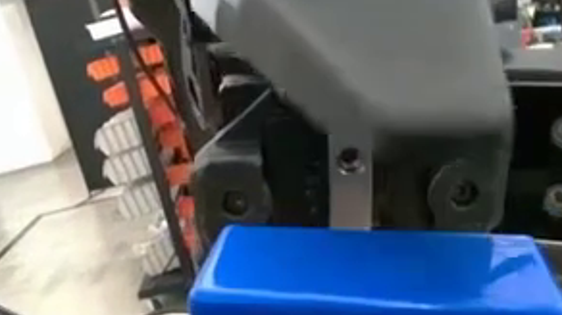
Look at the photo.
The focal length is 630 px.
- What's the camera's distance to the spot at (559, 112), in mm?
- It's 152 mm away.
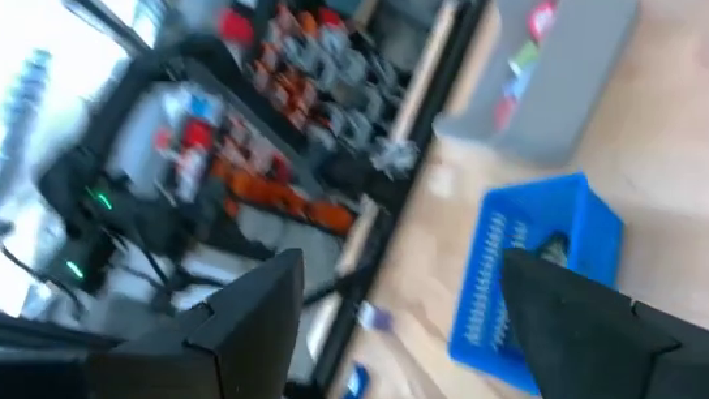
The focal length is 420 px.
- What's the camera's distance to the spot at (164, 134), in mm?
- It's 3891 mm away.
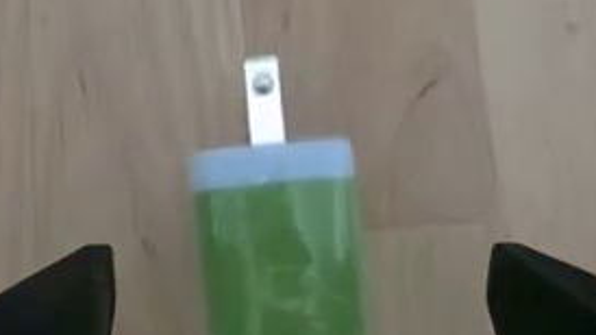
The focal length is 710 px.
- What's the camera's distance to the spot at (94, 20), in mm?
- It's 150 mm away.
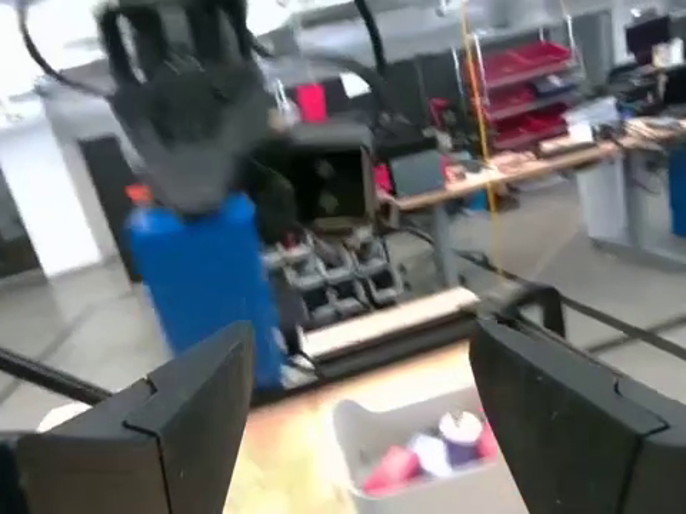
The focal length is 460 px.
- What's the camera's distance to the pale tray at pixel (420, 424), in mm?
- It's 465 mm away.
